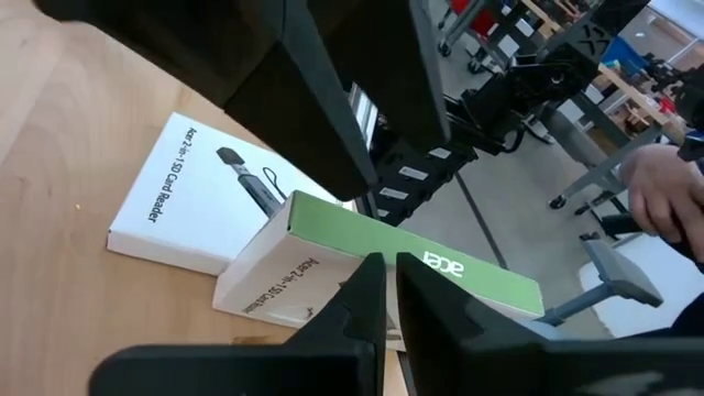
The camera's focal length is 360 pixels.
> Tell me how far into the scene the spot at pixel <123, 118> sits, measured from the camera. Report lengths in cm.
19.7 cm from the camera.
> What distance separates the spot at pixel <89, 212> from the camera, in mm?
About 155 mm.
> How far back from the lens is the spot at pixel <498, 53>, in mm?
About 4206 mm.
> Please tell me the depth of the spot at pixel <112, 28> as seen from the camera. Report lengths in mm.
Approximately 83 mm.
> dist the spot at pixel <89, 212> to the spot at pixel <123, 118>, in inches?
My estimate is 2.7 in.
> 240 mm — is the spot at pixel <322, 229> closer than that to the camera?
Yes
